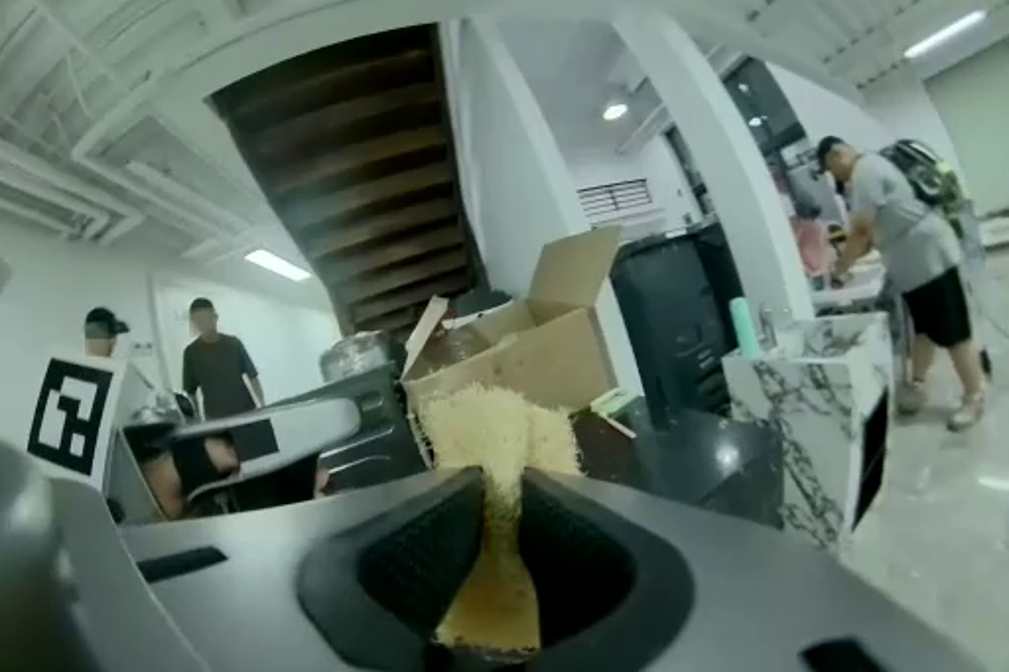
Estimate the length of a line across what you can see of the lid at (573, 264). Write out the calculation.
Actual size ~ 24.9 cm
Opposite edges: (561, 303), (585, 232)
Apparent size = sqrt((585 - 561)**2 + (303 - 232)**2) = 75 px
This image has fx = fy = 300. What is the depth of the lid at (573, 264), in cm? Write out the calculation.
Distance = focal length * actual size / apparent size = 300 * 24.9 / 75 = 99.6 cm
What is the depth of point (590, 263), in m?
0.851
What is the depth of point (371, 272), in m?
2.353
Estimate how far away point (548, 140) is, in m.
1.063
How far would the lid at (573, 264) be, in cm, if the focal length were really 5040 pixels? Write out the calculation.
Distance = focal length * actual size / apparent size = 5040 * 24.9 / 75 = 1673.3 cm
